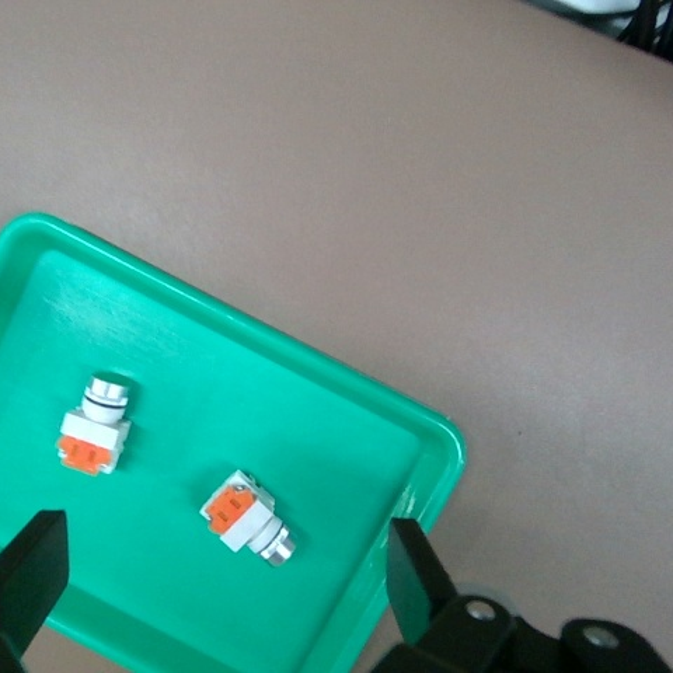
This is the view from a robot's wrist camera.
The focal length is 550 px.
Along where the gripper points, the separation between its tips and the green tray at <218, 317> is 0.19 m.
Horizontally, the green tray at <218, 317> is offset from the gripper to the left.
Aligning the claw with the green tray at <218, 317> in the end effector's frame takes 0.02 m left and 0.06 m up.
